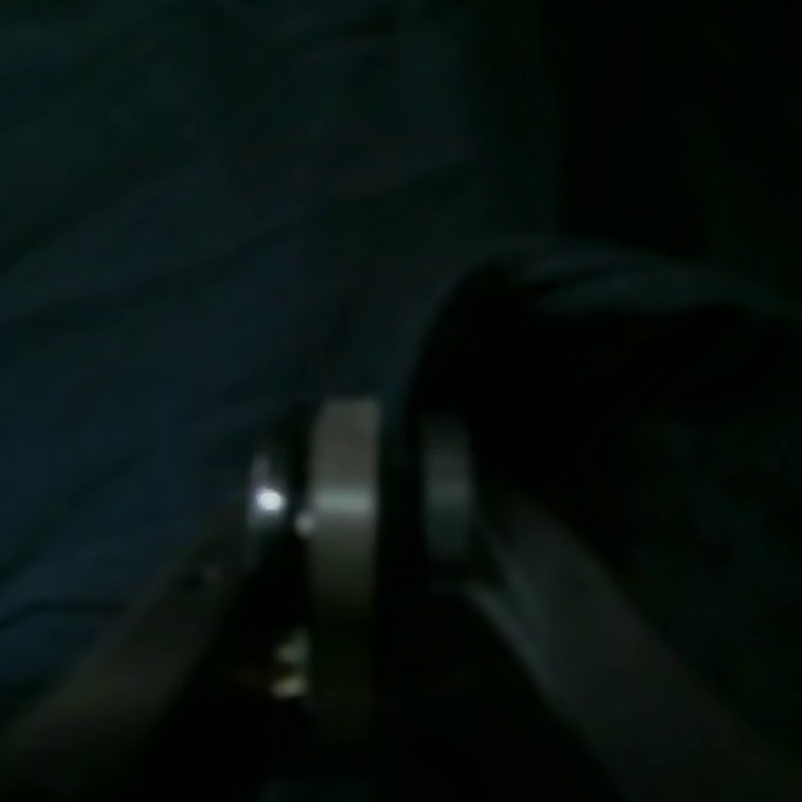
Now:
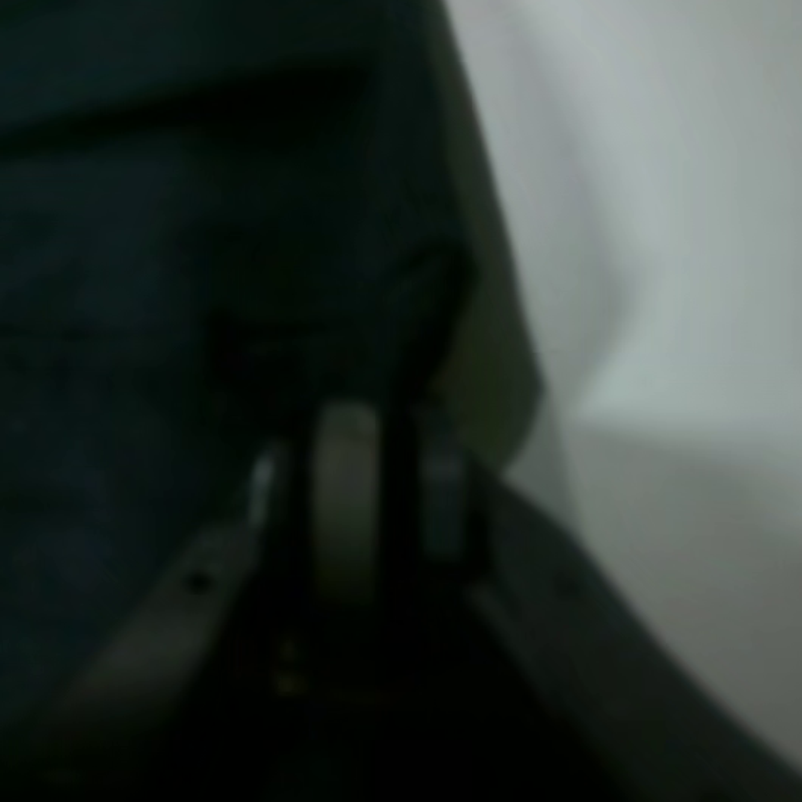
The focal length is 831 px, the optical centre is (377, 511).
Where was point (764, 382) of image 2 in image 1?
out of view
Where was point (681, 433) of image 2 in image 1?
out of view
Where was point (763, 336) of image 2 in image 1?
out of view
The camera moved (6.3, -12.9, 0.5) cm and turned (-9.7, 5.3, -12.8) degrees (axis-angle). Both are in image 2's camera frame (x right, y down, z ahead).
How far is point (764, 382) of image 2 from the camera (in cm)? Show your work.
In image 1: out of view, so can't triangulate
Estimated depth ≈ 12.2 cm
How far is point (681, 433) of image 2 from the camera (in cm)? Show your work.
In image 1: out of view, so can't triangulate
Estimated depth ≈ 12.5 cm
